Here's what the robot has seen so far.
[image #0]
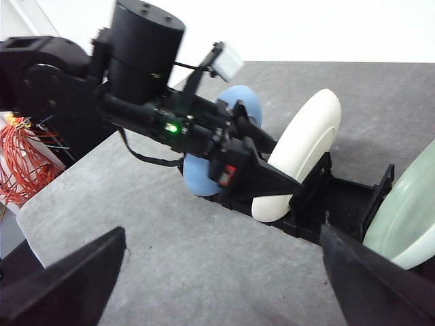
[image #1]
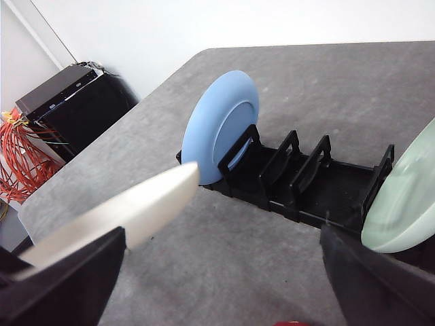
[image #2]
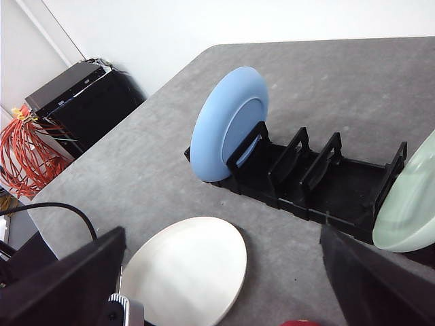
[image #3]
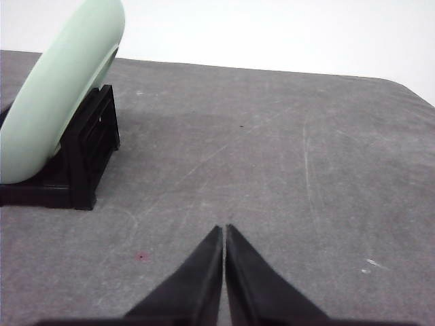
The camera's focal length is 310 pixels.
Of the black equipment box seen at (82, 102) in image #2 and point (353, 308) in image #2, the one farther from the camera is the black equipment box seen at (82, 102) in image #2.
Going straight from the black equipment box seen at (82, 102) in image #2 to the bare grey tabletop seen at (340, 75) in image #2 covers 137.1 cm.
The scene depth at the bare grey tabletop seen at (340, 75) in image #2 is 65.8 cm.
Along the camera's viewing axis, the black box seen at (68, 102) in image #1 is 157.5 cm out.
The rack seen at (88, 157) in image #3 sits 27.9 cm from the camera.
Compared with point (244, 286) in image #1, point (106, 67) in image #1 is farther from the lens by 135.4 cm.
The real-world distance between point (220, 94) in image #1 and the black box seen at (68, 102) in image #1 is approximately 139.8 cm.
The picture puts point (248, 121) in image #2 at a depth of 49.5 cm.
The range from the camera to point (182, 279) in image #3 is 8.1 cm.
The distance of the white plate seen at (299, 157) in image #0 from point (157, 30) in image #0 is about 18.7 cm.
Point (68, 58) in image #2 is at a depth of 211.1 cm.
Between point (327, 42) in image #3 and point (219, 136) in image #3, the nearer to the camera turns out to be point (219, 136) in image #3.
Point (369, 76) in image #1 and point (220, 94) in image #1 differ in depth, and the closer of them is point (220, 94) in image #1.
